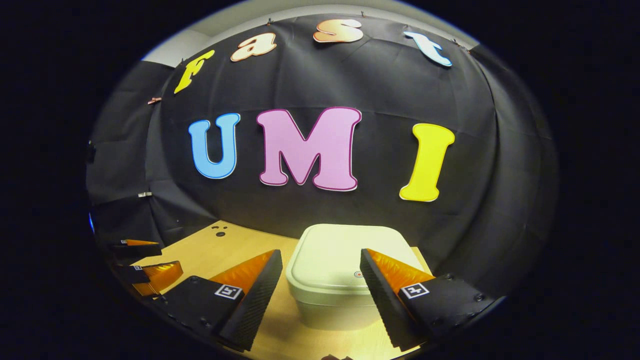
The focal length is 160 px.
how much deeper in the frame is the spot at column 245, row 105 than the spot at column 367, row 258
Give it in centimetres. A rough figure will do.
36 cm

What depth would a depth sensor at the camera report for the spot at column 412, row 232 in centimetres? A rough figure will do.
55 cm

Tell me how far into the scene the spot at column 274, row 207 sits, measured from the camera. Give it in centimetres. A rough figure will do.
63 cm

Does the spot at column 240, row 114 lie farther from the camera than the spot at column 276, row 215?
No

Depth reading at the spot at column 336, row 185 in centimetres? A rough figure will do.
53 cm

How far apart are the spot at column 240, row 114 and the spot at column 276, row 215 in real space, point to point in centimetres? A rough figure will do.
49 cm

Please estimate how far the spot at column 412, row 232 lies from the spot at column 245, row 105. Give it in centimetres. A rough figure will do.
85 cm

